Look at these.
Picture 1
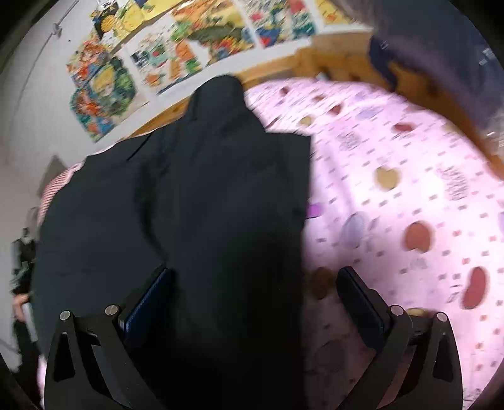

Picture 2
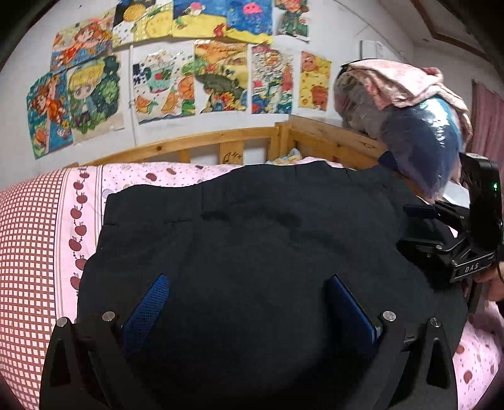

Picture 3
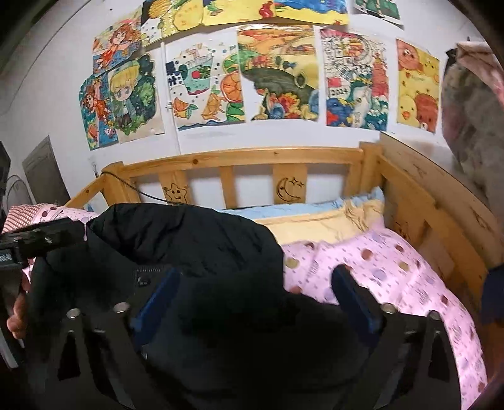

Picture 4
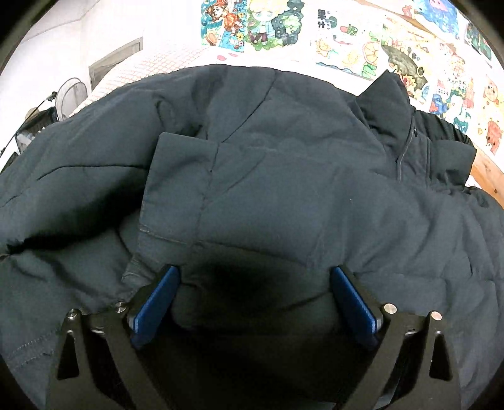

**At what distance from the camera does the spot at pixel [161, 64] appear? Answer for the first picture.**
60.6 centimetres or so.

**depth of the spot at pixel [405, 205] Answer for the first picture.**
It's about 8.6 centimetres away.

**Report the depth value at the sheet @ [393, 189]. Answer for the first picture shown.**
Approximately 9.5 centimetres.

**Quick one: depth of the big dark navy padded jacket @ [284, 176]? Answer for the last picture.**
Estimated at 12.8 centimetres.

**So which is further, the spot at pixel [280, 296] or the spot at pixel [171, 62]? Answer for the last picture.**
Farther: the spot at pixel [171, 62]

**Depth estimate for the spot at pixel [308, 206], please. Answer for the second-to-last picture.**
Somewhere near 63.4 centimetres.

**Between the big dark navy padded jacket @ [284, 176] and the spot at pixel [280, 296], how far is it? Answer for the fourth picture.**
Somewhere around 7.6 centimetres.

